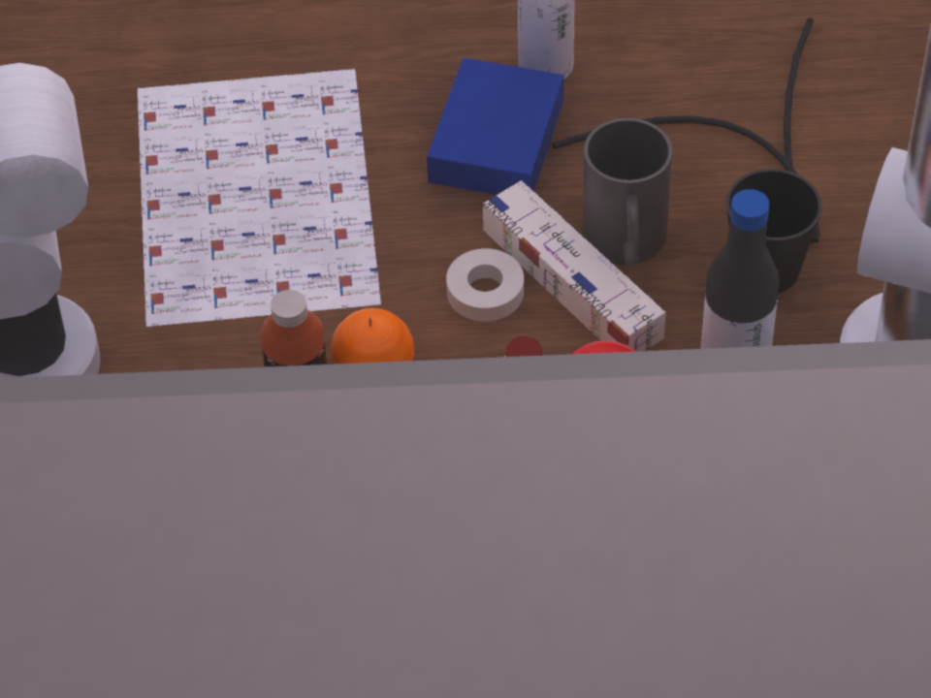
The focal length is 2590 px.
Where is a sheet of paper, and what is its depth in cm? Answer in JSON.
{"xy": [254, 197], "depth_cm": 240.4}
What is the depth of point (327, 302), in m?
2.323
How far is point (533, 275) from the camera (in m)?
2.334
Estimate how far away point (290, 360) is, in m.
2.180
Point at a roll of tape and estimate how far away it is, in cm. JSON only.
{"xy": [485, 301], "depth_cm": 229.6}
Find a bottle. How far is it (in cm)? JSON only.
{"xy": [742, 280], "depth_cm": 212.1}
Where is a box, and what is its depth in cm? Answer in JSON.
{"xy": [572, 269], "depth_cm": 229.2}
